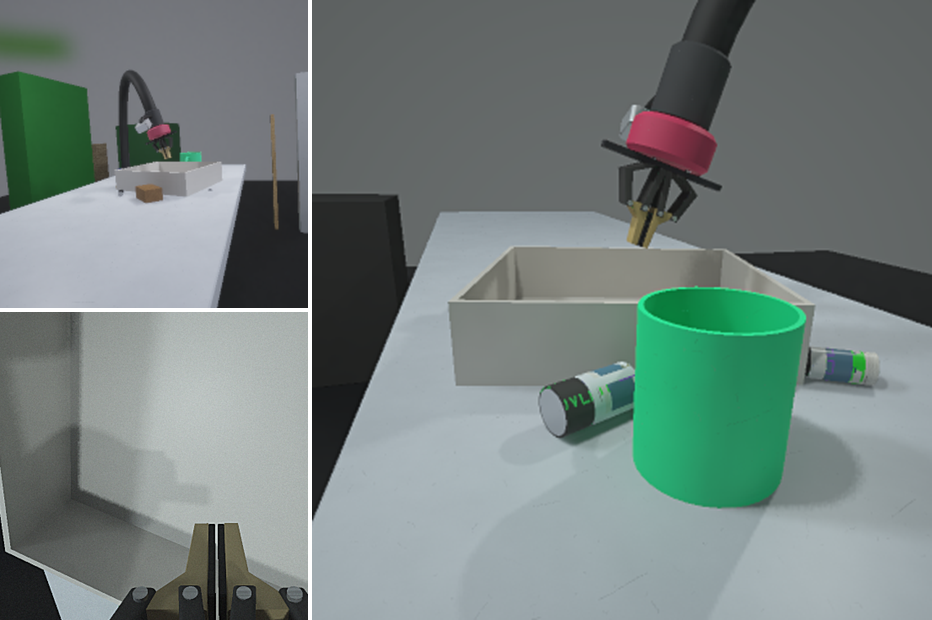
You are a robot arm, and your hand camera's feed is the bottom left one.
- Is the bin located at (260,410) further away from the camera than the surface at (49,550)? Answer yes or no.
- no
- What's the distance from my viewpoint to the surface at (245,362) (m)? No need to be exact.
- approx. 0.18 m
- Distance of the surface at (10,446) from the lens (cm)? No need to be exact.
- approx. 22 cm
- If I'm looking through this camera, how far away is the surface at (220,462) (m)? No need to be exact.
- approx. 0.22 m
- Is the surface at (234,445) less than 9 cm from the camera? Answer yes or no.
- no
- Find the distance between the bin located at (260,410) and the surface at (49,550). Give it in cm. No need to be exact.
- approx. 18 cm
